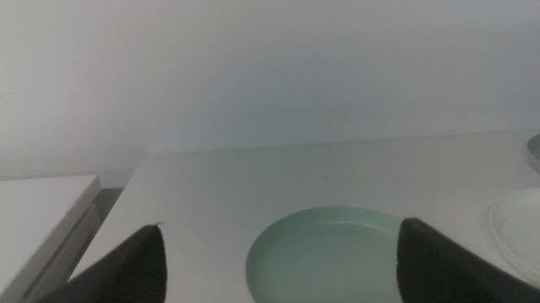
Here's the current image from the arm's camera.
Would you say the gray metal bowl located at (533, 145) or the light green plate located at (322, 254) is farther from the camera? The farther one is the gray metal bowl.
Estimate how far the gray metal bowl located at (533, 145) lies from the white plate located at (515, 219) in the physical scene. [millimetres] Close to 238 millimetres.
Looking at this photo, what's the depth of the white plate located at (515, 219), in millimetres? Its depth is about 430 millimetres.
